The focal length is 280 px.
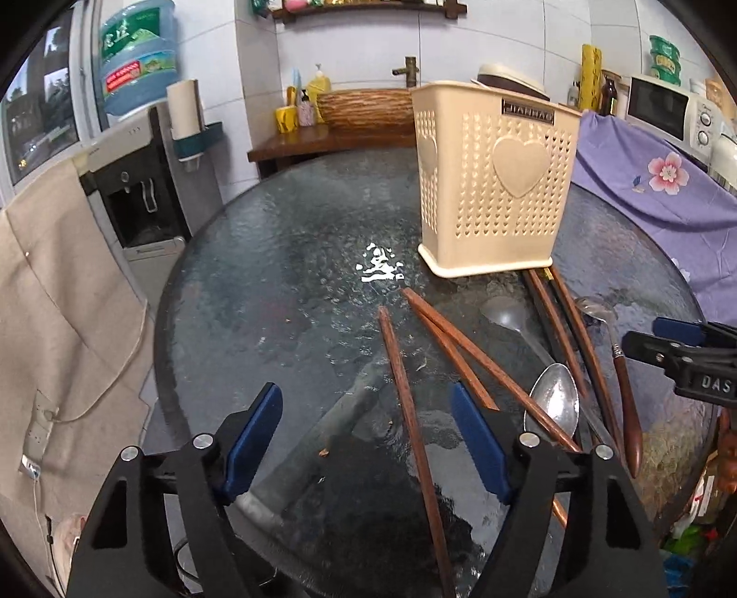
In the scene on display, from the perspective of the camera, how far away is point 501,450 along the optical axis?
0.224 feet

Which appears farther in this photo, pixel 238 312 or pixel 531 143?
pixel 238 312

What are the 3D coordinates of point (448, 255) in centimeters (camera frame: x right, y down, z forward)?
(6.6, -4.5, 22.1)

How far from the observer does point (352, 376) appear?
18.0cm

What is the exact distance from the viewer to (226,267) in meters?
0.274

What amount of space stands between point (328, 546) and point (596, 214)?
1.920 ft

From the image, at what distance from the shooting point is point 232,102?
63.9cm

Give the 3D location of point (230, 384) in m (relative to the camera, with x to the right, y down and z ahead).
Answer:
(-0.096, 0.052, 0.176)

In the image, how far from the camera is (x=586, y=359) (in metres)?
0.170

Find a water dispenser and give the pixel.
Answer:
(138,193)

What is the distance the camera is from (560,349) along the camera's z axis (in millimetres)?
181

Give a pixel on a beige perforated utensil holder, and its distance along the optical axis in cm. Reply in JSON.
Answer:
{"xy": [493, 184], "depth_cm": 18.4}

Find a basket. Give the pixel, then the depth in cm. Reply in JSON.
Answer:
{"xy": [364, 111], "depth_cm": 67.3}

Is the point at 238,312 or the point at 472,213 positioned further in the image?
the point at 238,312

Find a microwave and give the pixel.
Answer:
(663, 111)

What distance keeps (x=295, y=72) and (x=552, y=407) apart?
4.381 ft

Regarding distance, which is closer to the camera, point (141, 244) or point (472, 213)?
point (472, 213)

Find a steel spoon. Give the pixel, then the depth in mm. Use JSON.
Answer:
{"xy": [555, 405], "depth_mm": 137}

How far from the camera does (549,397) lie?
14.0 cm

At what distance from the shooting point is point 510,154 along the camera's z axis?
0.165 meters

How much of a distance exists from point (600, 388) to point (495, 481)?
158mm

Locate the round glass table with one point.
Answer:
(286, 276)

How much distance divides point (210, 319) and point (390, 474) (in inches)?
7.52
